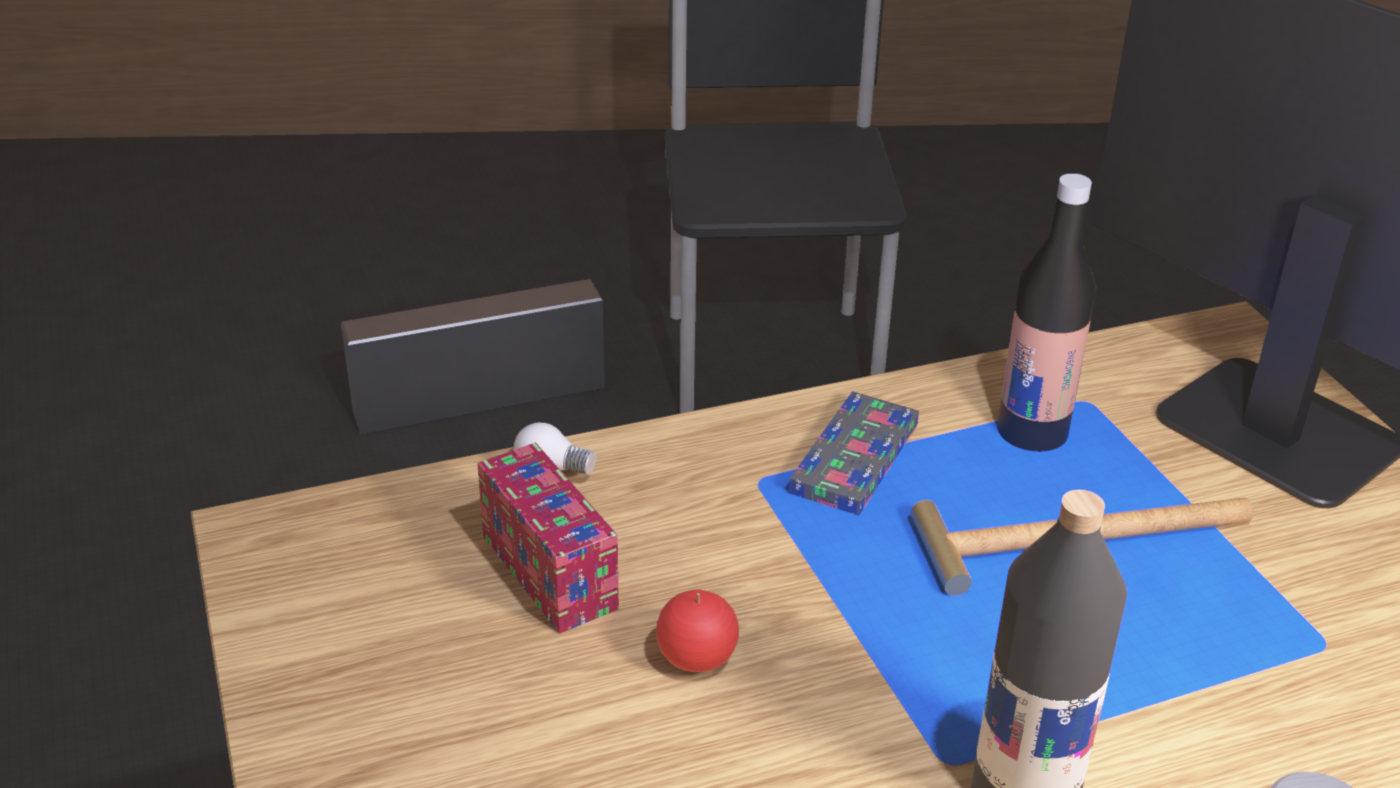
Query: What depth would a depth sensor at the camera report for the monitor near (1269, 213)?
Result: 164 cm
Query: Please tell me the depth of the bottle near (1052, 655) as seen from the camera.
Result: 119 cm
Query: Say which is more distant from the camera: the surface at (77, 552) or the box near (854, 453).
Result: the surface at (77, 552)
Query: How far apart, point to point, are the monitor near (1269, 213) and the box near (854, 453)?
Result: 48 cm
